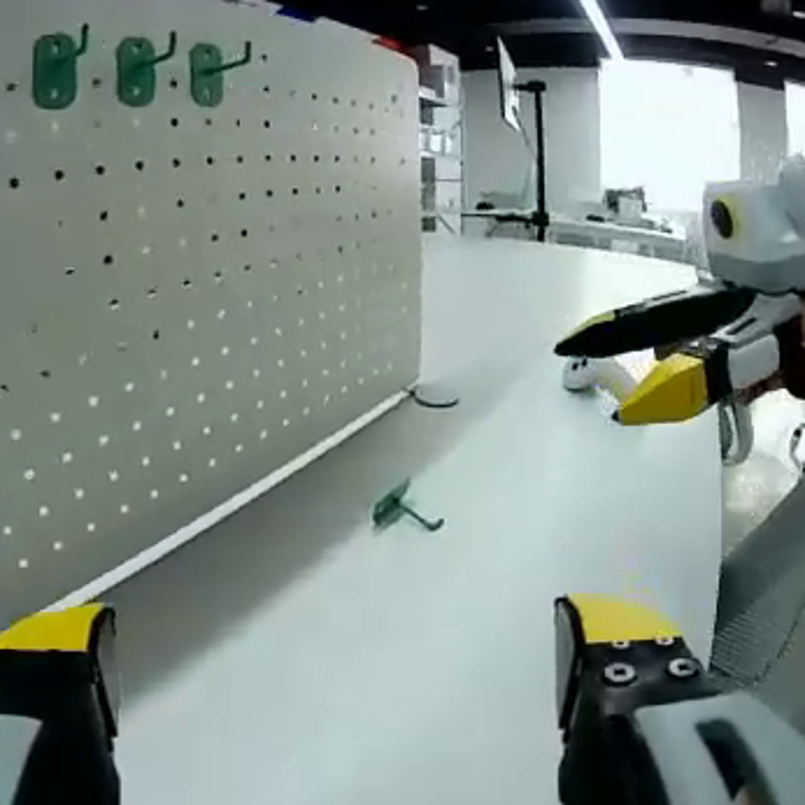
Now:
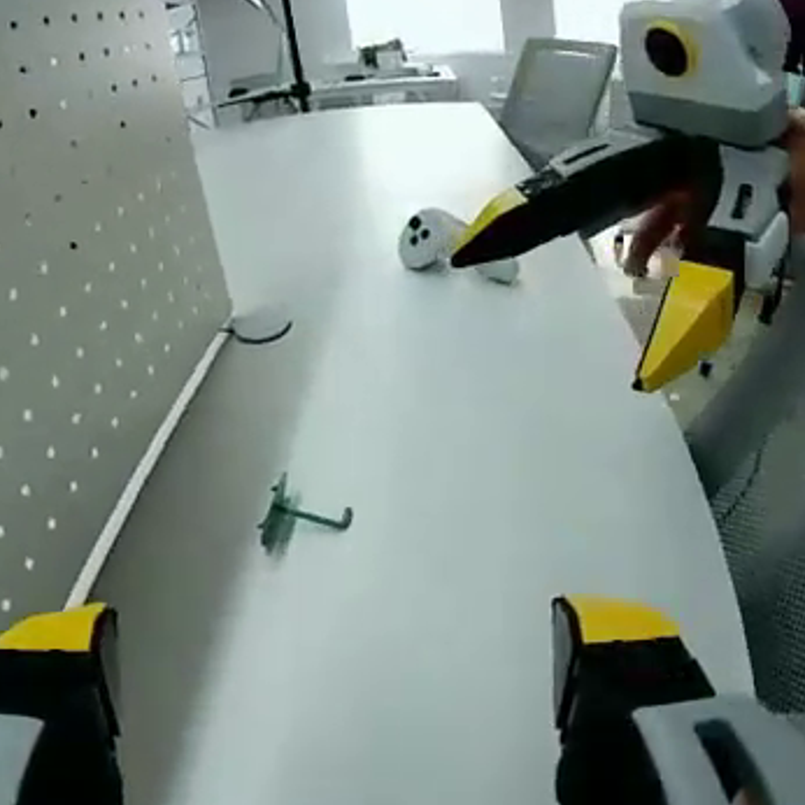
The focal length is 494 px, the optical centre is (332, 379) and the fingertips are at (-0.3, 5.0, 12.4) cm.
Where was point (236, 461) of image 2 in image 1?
[377, 469]
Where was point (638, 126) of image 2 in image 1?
[712, 279]
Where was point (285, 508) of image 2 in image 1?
[400, 503]
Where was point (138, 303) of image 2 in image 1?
[334, 349]
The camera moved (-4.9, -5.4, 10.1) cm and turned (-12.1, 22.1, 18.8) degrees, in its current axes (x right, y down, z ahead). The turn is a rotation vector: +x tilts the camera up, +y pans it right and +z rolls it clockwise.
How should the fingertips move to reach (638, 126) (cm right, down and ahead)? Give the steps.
Same point in image 1: (712, 279)
Lens distortion: too large to triangulate
Depth ≈ 19.0 cm
Right of the camera ≈ 15.5 cm
Down from the camera ≈ -12.8 cm
Offset = (right, down, depth) - fingertips = (15.5, -12.8, 19.0) - (-0.3, 5.0, 12.4) = (15.8, -17.8, 6.6) cm
Would closing now pinch that exact spot? no
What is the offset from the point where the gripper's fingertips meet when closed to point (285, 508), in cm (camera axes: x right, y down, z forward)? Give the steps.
Same point in image 1: (400, 503)
Lens distortion: small
Corrected for the turn = (400, 503) rotated by (12.1, -22.1, -18.8) degrees = (229, 401)
Parallax in y = 401 - 508 = -107 px
Pixels from centre = 401 - 379 = 22 px
Depth = (focal length * move down - pixels from centre * move ahead) / parallax = (494 * (-5.4) - 22 * 10.1) / (-107) = (-2667.6 - 222.2) / (-107) = -2889.8 / (-107) = 27.0 cm
Right of the camera ≈ -2.7 cm
Down from the camera ≈ 7.2 cm
Offset = (right, down, depth) - fingertips = (-2.7, 7.2, 27.0) - (-0.3, 5.0, 12.4) = (-2.4, 2.2, 14.6) cm
Would closing now pinch that exact spot? no
